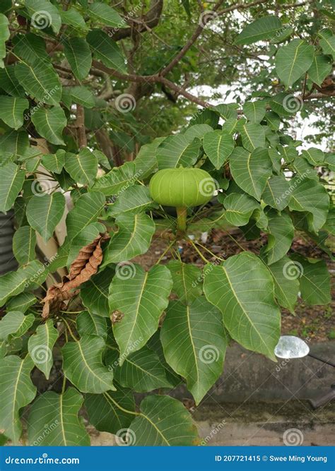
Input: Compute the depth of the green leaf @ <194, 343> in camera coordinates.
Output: 30.5 inches
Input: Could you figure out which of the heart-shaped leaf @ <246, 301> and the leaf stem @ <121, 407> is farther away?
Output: the leaf stem
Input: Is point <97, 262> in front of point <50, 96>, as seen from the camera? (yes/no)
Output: yes
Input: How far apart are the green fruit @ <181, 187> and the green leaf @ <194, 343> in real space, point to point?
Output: 7.6 inches
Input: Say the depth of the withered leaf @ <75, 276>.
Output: 31.9 inches
